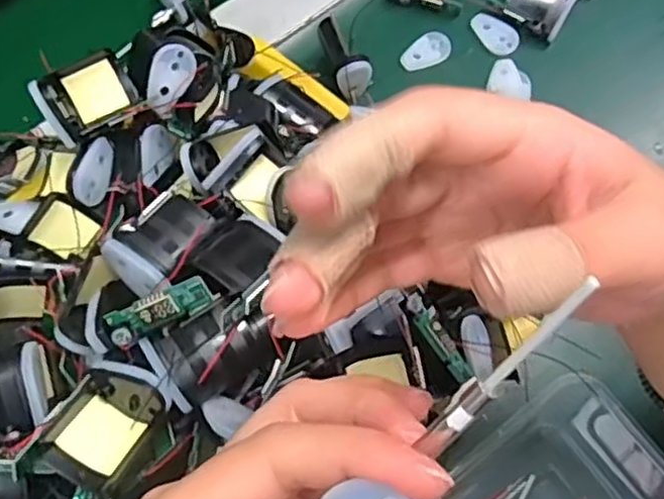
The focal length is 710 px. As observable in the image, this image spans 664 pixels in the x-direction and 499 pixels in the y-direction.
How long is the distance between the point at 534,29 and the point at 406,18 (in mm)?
86

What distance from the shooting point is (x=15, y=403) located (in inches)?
11.49

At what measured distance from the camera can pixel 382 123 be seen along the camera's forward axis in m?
0.151

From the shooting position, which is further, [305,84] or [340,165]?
[305,84]

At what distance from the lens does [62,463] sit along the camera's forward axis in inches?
10.71

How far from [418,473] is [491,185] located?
0.243 feet

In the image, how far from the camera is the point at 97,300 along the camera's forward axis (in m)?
0.301

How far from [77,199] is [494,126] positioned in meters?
0.247

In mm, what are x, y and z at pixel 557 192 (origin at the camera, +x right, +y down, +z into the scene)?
(58, -15, 180)

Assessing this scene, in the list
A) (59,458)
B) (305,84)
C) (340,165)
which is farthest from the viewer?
(305,84)

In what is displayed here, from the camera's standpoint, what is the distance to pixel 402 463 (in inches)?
5.93

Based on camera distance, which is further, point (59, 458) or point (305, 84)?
point (305, 84)

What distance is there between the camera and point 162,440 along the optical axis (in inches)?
12.04

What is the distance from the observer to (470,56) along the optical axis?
46.2 cm

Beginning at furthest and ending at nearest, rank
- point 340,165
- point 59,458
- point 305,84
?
point 305,84
point 59,458
point 340,165

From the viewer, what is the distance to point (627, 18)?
18.51 inches

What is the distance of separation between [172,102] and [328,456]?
0.253 m

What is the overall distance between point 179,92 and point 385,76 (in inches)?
5.87

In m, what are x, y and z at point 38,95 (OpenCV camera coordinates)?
(-0.140, -0.075, 0.338)

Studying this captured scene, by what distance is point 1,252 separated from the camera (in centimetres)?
34.4

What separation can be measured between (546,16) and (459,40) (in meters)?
0.058

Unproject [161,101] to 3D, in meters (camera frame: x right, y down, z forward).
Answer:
(-0.087, -0.077, 0.363)
